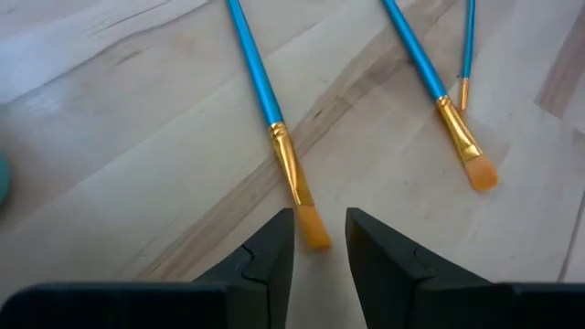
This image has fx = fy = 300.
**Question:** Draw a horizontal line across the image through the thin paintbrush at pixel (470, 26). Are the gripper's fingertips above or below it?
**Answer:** below

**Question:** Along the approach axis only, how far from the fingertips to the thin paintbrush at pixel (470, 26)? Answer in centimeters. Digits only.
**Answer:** 13.1

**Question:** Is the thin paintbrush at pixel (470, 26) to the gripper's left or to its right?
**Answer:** right

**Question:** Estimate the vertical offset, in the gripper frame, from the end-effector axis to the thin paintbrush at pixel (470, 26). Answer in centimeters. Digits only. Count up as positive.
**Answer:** 7.8

